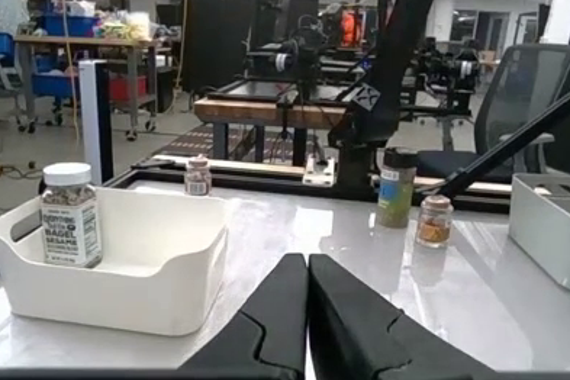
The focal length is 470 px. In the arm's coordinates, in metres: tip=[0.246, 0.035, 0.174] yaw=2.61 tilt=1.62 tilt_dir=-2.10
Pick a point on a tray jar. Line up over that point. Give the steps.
Tray jar: pixel (68, 215)
Going straight down, the gripper lands: below the picture
Error right in the picture ≈ -0.167 m
Error up in the picture ≈ 0.253 m
Picture right, in the arm's axes = (cos(yaw), sin(yaw)) = (cos(2.61), sin(2.61)) = (-0.862, 0.507)
Picture up, in the arm's axes = (-sin(yaw), cos(yaw)) = (-0.507, -0.862)
Move = error right * picture right + error up * picture up = -0.167 * (-0.862, 0.507) + 0.253 * (-0.507, -0.862) = (0.016, -0.303) m
New position = tip + move = (0.246, 0.035) + (0.016, -0.303) = (0.262, -0.268) m
Length of the move = sqrt(0.016^2 + (-0.303)^2) = 0.303 m
Already lined up (within 0.02 m)? 0.303 >= 0.02, so no
